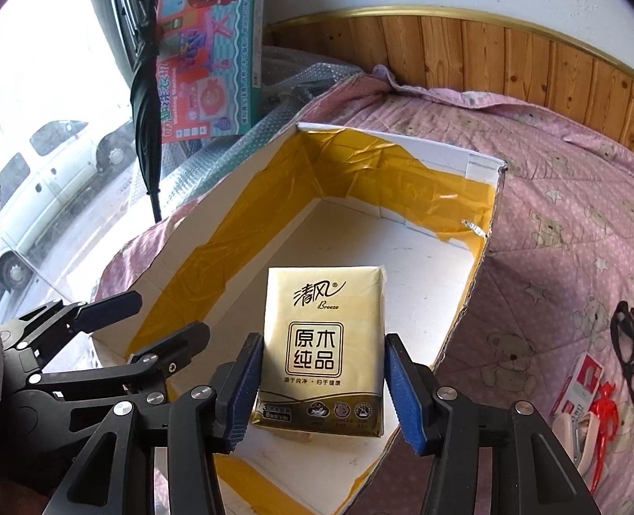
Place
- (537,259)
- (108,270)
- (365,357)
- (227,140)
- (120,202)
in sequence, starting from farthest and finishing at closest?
(120,202) → (227,140) → (108,270) → (537,259) → (365,357)

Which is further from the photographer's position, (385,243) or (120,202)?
(120,202)

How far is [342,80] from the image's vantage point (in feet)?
1.558

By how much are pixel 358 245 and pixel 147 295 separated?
0.748 feet

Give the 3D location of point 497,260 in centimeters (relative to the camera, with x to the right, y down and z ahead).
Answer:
(19.8, 0.2, 25.6)

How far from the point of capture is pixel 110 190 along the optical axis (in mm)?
3069

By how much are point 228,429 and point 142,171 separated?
55.5cm

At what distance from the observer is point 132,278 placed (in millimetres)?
349

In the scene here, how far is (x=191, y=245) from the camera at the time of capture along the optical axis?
240 millimetres

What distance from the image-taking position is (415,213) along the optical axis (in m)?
0.286

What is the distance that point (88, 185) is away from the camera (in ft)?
9.515

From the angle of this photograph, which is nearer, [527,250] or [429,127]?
[527,250]

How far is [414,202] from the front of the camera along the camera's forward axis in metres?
0.276

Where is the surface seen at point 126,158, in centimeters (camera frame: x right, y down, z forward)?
(-290.1, -154.7, 328.4)

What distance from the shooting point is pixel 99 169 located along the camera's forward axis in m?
3.020

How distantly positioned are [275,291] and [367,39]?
2.197ft

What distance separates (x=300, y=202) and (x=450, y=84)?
45.7cm

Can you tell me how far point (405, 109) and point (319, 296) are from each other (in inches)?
19.92

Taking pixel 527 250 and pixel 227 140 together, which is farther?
pixel 227 140

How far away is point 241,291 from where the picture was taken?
31.1 centimetres

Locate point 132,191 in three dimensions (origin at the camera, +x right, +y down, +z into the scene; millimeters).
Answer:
(-519, -190, 637)

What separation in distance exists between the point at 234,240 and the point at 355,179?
0.150 meters

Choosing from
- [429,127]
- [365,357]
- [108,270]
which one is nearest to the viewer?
[365,357]
